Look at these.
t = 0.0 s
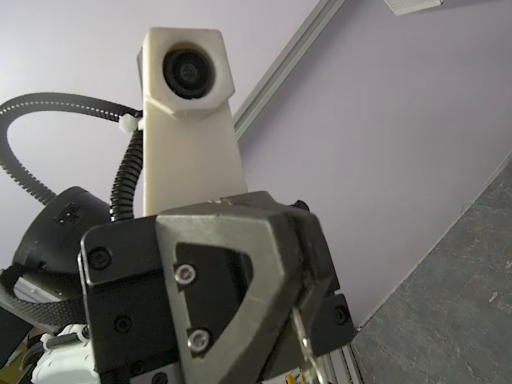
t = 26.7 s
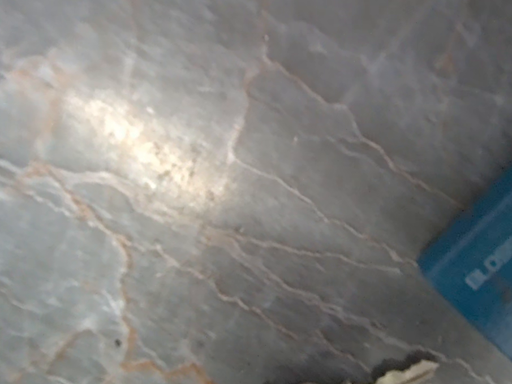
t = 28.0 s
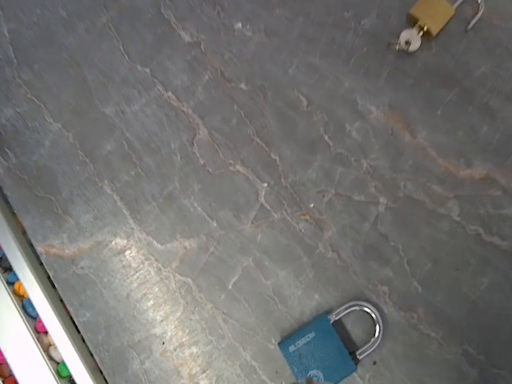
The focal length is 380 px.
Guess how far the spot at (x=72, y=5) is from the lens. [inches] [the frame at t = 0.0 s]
The estimated depth of the spot at (x=72, y=5) from the camera is 24.0 inches.
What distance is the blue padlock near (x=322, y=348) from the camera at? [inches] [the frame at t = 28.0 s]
From where the picture was taken, the blue padlock near (x=322, y=348) is about 8.8 inches away.
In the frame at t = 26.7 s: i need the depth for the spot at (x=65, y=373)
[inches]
The picture puts the spot at (x=65, y=373) at a depth of 4.1 inches.
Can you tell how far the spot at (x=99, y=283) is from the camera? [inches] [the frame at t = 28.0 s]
The camera sees the spot at (x=99, y=283) at a depth of 10.4 inches.
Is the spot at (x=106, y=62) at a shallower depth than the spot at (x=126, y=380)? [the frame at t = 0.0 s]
nope
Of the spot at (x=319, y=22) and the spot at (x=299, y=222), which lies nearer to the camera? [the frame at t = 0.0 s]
Of the spot at (x=319, y=22) and the spot at (x=299, y=222), the one in front from the camera's view is the spot at (x=299, y=222).
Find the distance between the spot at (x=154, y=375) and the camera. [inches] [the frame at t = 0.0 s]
Measured from the camera, the spot at (x=154, y=375) is 5.9 inches away.
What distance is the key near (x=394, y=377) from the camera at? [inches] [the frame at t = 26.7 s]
The key near (x=394, y=377) is at a depth of 3.6 inches.
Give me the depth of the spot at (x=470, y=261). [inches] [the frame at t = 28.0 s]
Along the camera's viewing axis, the spot at (x=470, y=261) is 9.2 inches out.
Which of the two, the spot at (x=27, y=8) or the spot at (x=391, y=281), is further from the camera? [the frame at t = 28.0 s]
Measured from the camera, the farther of the spot at (x=27, y=8) and the spot at (x=391, y=281) is the spot at (x=27, y=8).
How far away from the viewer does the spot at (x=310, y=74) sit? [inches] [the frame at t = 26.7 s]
The spot at (x=310, y=74) lies at roughly 3.0 inches from the camera.
